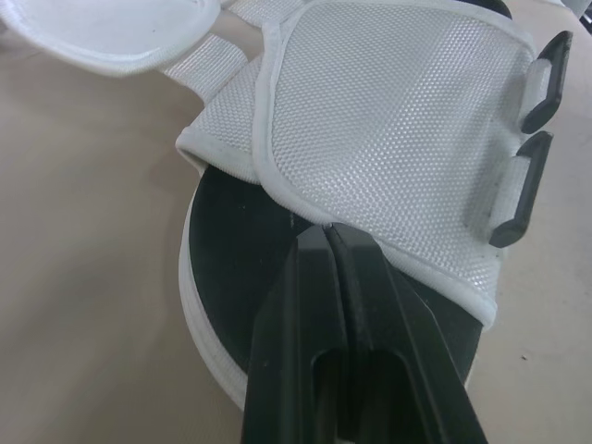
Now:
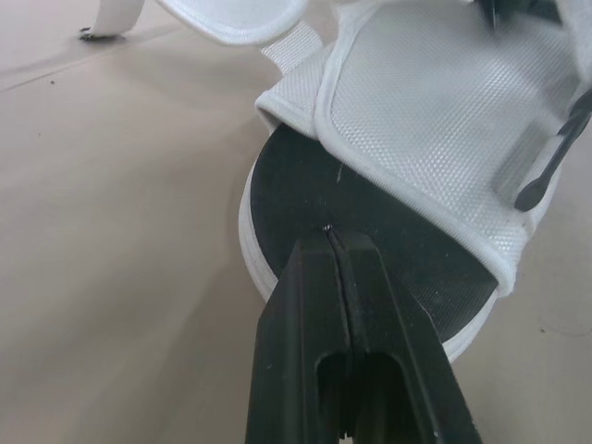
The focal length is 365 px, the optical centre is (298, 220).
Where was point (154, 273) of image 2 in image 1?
[81, 356]
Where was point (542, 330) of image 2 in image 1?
[522, 360]
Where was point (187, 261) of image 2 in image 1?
[121, 334]
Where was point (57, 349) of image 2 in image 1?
out of view
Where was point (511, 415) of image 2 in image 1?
out of view
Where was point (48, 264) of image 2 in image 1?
out of view
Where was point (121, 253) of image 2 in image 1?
[40, 335]
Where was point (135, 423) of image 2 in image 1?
out of view
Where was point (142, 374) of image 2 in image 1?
out of view
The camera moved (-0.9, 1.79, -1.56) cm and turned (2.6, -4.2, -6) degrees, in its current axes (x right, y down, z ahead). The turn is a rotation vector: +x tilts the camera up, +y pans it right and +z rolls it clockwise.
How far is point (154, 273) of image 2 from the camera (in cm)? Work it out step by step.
Same point in image 1: (81, 356)
Lens distortion: small
Without the rotation = (81, 356) rotated by (-2.6, 4.2, 6) degrees = (99, 347)
Parallax in y = 347 - 273 = 74 px
Pixels from centre = 347 - 220 = 127 px
Depth = (focal length * move down - pixels from centre * move ahead) / parallax = (365 * 1.79 - 127 * (-1.56)) / 74 = (653.35 - (-198.12)) / 74 = 851.47 / 74 = 11.5 cm
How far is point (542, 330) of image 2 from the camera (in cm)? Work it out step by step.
Same point in image 1: (522, 360)
Lens distortion: small
Without the rotation = (522, 360) rotated by (-2.6, 4.2, 6) degrees = (548, 413)
Parallax in y = 413 - 330 = 83 px
Pixels from centre = 413 - 220 = 193 px
Depth = (focal length * move down - pixels from centre * move ahead) / parallax = (365 * 1.79 - 193 * (-1.56)) / 83 = (653.35 - (-301.08)) / 83 = 954.43 / 83 = 11.5 cm
